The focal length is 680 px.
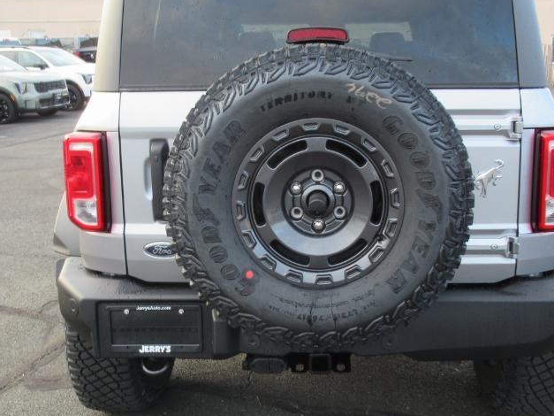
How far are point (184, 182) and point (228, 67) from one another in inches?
25.2

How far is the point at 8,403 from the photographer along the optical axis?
3.51 meters

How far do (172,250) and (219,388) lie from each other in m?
1.31

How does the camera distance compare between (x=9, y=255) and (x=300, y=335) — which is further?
(x=9, y=255)

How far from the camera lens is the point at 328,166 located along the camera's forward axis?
233 cm

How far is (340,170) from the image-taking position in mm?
2330

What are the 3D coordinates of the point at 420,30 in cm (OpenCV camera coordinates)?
(57, -71, 268)

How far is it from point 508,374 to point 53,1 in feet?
127

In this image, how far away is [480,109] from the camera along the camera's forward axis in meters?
2.55

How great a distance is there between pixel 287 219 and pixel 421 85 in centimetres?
65

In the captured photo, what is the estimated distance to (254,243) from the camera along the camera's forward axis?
235 cm

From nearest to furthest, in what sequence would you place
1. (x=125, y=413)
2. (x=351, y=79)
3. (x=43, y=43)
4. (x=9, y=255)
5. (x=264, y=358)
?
(x=351, y=79) < (x=264, y=358) < (x=125, y=413) < (x=9, y=255) < (x=43, y=43)

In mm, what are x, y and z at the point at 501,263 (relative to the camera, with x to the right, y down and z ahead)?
(872, 214, 2635)

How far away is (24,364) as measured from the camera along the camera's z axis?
3.92 m

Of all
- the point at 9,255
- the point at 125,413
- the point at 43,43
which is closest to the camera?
the point at 125,413

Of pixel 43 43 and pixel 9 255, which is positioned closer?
pixel 9 255

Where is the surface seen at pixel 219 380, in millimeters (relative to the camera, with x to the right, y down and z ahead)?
(-300, 905, 3701)

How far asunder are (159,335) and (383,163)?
1.08m

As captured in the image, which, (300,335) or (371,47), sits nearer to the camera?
(300,335)

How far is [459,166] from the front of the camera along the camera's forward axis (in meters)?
2.23

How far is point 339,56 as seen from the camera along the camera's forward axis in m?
2.23

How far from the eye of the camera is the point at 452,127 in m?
2.26

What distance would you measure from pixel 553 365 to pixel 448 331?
74 cm
